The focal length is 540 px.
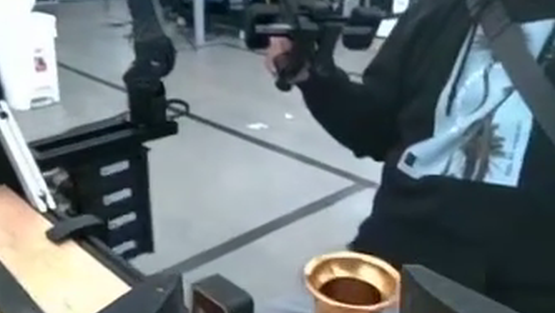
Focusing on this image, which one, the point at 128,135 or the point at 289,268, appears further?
the point at 289,268

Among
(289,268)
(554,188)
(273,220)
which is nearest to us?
(554,188)

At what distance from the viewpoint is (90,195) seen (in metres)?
0.749

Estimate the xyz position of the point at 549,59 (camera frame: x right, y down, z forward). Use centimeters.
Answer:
(27.2, -9.7, 56.4)

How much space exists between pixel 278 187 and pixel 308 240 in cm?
47.6

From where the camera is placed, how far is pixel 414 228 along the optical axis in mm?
702

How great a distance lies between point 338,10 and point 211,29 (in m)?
5.057

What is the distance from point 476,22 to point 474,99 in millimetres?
87

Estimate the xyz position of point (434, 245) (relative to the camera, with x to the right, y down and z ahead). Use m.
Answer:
(0.195, 0.112, 0.676)

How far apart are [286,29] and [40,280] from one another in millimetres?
452

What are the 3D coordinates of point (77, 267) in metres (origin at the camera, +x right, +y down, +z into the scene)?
(-0.192, 0.106, 0.497)

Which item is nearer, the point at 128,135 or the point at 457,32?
the point at 457,32

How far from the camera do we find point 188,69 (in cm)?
438.8

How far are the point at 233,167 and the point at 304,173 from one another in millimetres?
349

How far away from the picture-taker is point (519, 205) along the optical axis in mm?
597

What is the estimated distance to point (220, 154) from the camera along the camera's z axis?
9.115 feet

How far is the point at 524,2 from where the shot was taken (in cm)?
57.9

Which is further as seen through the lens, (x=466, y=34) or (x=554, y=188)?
(x=466, y=34)

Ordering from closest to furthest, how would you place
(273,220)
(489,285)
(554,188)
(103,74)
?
(554,188), (489,285), (273,220), (103,74)

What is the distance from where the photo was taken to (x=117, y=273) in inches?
19.42

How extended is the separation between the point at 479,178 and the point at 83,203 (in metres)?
0.520

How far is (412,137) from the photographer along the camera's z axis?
28.42 inches

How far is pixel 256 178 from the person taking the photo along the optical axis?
8.228ft
